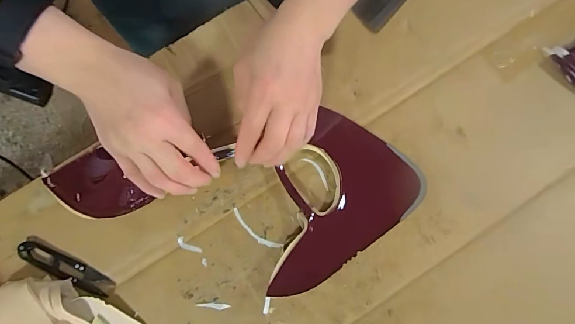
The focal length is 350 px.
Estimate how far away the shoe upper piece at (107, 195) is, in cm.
35.7
